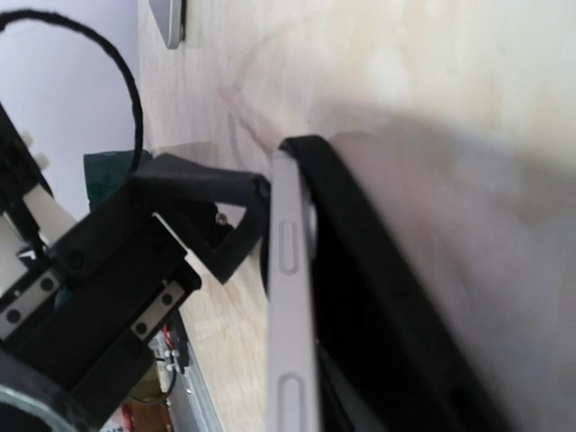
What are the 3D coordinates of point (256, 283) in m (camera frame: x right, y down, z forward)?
(-0.014, 0.033, 0.226)

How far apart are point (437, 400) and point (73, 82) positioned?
2.181 ft

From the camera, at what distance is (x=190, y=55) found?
295 millimetres

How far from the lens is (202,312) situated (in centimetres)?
38.0

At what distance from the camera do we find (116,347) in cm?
18.2

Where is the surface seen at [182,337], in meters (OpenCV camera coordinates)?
(-0.116, 0.139, 0.510)

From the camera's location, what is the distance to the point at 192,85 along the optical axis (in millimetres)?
302

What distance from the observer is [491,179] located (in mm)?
81

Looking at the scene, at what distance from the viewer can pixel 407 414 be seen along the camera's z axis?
9.3cm

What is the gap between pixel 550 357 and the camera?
0.237 ft

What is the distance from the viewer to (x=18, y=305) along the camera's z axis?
17.4 cm

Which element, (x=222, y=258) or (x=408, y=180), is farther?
(x=222, y=258)

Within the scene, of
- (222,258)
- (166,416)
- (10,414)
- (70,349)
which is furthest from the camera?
(166,416)

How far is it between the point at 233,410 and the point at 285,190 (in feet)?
0.886

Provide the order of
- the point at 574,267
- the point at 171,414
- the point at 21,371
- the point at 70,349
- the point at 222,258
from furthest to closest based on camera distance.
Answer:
the point at 171,414 → the point at 222,258 → the point at 70,349 → the point at 21,371 → the point at 574,267

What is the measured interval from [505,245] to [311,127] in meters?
0.081

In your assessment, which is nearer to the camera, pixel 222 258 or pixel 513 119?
pixel 513 119

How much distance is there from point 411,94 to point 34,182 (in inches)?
6.05

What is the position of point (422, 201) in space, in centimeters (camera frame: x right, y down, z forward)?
(3.1, -0.3, 10.1)

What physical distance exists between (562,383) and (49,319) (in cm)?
17.9

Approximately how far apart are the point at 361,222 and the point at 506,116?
44mm

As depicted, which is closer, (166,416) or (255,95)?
(255,95)

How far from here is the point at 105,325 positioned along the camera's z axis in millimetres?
188
